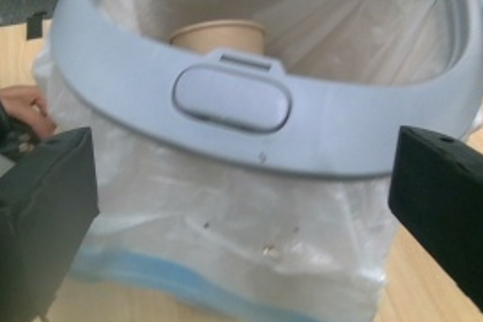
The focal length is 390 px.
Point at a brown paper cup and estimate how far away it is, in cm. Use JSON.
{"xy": [237, 34], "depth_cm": 26.9}
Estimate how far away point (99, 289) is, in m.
0.331
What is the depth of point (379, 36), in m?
0.262
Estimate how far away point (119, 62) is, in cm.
14.4
